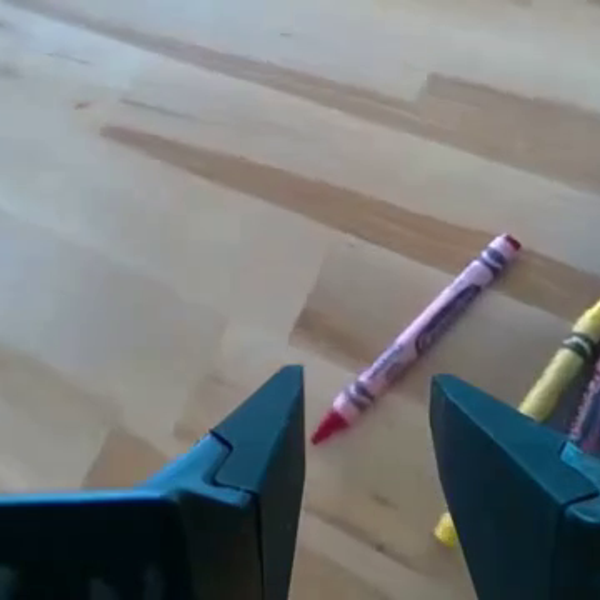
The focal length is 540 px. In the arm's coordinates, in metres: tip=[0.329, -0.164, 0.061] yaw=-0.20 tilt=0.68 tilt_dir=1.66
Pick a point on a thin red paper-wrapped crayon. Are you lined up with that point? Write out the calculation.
Thin red paper-wrapped crayon: pixel (420, 337)
Where the gripper would land, going straight down: (412, 415)
Gap right in the image ≈ 0.004 m
Gap up in the image ≈ 0.024 m
Image right, in the arm's axes = (cos(yaw), sin(yaw)) = (cos(-0.20), sin(-0.20)) = (0.980, -0.199)
Image up, in the arm's axes = (-sin(yaw), cos(yaw)) = (0.199, 0.980)
Move = gap right · image right + gap up · image up = 0.004 · (0.980, -0.199) + 0.024 · (0.199, 0.980) = (0.009, 0.023) m
Target = tip + move = (0.329, -0.164) + (0.009, 0.023) = (0.338, -0.141) m
Length of the move = √(0.009² + 0.023²) = 0.025 m
Lined up (within 0.02 m)? 0.025 ≥ 0.02, so no
